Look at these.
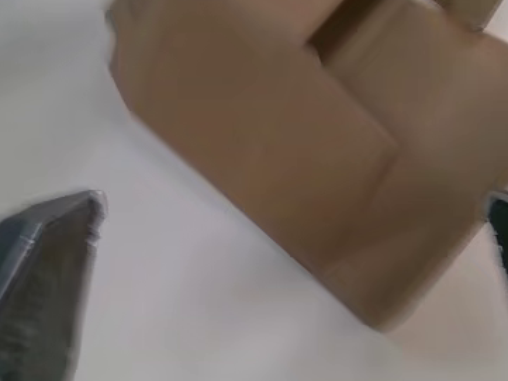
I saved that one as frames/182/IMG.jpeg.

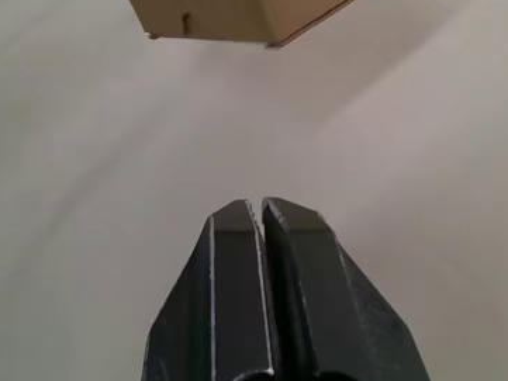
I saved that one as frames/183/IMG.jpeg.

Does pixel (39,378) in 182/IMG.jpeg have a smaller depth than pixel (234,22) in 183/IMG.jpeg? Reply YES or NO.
YES
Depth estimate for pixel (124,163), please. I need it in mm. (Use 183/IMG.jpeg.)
roughly 257 millimetres
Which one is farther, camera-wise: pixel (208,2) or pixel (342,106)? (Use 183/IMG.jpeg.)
pixel (342,106)
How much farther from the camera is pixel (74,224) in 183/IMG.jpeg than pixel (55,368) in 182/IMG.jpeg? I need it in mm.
169 millimetres
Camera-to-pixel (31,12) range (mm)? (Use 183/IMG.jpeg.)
roughly 374 millimetres
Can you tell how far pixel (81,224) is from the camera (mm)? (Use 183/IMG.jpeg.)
roughly 243 millimetres
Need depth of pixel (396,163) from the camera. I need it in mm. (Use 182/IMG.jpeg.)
roughly 159 millimetres
